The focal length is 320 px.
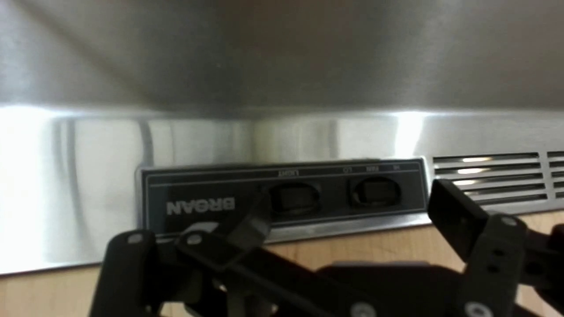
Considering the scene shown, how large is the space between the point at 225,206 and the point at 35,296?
0.08 meters

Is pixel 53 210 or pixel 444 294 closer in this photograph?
pixel 444 294

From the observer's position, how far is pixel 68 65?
113 millimetres

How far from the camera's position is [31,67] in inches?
4.39

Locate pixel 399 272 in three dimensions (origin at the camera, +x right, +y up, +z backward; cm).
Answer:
(3.3, -3.3, -9.3)

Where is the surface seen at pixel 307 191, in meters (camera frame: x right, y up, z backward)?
(0.011, -0.015, -0.156)

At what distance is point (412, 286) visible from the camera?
87 mm

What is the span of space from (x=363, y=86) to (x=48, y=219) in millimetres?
145

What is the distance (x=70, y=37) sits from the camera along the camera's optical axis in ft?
0.34

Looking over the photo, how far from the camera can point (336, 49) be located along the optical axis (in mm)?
124

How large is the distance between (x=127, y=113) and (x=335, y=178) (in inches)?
3.97

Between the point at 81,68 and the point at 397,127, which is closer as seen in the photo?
the point at 81,68

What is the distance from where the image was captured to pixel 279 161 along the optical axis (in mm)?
156

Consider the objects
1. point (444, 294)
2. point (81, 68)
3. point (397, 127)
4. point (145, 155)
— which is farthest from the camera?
point (397, 127)

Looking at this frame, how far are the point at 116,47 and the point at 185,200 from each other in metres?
0.07

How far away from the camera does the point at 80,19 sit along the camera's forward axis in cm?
9.7

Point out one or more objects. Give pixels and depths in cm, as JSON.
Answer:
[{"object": "light switch", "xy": [294, 197], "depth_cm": 15.3}, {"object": "dark control panel", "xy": [189, 181], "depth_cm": 14.4}, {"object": "fan switch", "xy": [376, 191], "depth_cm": 16.4}]

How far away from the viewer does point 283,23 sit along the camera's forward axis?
0.356 feet
